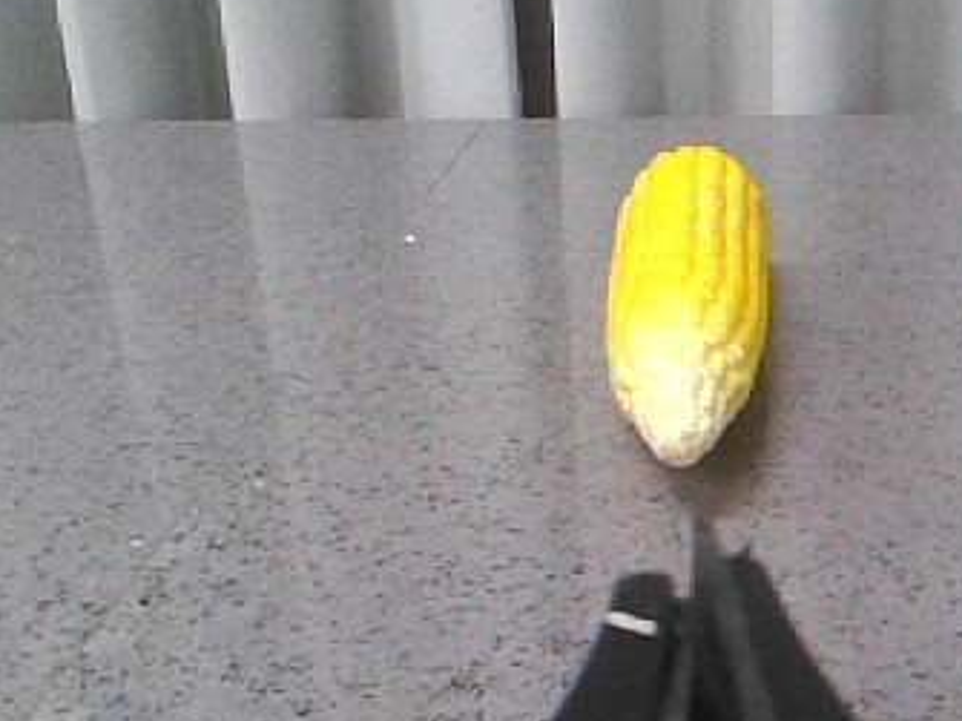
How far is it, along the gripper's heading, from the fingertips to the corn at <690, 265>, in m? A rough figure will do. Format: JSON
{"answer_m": 0.27}

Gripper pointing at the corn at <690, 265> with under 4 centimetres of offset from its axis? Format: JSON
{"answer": false}

